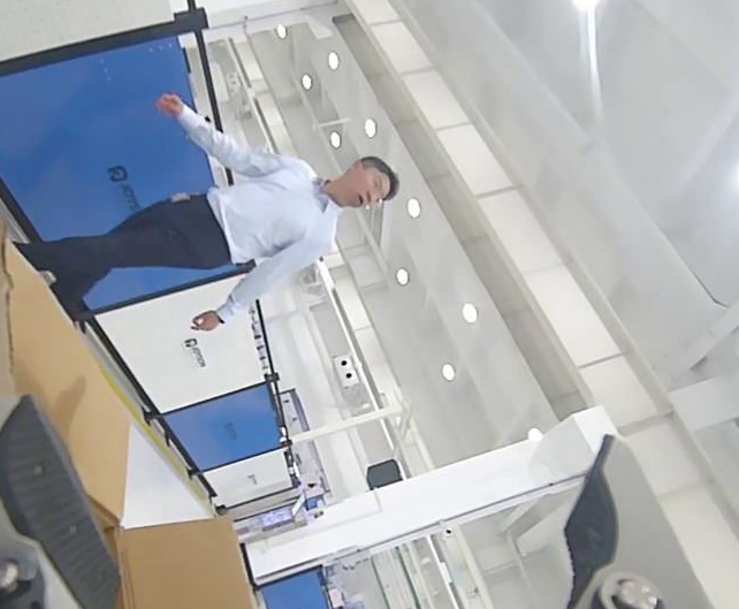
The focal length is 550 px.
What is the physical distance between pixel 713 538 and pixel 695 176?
240.5cm

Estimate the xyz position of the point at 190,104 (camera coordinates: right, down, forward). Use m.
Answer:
(-0.790, -0.877, 2.547)

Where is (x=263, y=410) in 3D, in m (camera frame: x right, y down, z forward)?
(-0.902, 0.895, 4.624)

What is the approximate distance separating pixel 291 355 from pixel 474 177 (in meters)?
2.76

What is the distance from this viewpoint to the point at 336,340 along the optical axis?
6606 millimetres

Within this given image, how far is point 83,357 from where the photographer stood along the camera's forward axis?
1.549ft

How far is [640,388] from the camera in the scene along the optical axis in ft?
13.89

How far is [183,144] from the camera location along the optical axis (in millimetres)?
2674

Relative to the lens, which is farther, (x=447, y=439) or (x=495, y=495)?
(x=447, y=439)

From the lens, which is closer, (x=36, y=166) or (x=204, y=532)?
(x=204, y=532)

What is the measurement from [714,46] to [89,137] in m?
3.50

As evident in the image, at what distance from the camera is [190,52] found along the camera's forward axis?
2444 mm

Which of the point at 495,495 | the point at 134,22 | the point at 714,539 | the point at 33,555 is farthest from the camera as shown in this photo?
the point at 495,495

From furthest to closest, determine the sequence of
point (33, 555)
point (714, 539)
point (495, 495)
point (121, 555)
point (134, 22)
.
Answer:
point (495, 495) → point (714, 539) → point (134, 22) → point (121, 555) → point (33, 555)

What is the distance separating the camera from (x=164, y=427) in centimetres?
437.6

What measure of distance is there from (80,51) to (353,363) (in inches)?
184.82

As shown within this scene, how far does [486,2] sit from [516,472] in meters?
3.99

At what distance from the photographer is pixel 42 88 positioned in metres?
2.28

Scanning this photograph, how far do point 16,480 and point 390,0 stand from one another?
690.5cm

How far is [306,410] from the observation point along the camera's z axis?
20.552 ft

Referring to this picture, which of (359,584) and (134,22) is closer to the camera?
(134,22)

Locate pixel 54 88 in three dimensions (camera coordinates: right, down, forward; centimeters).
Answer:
(-127.9, -88.4, 229.3)

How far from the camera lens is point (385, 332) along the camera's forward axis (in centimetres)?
662.2
